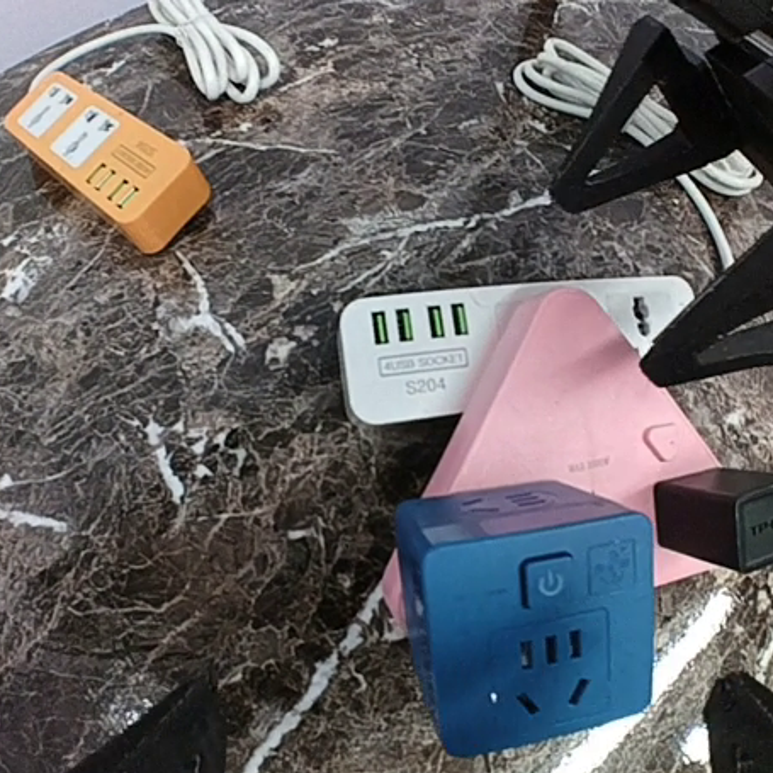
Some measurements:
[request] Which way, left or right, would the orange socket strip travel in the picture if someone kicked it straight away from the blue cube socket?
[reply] left
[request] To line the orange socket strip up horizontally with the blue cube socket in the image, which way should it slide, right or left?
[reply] right
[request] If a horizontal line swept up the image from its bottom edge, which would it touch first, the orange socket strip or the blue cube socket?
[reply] the blue cube socket
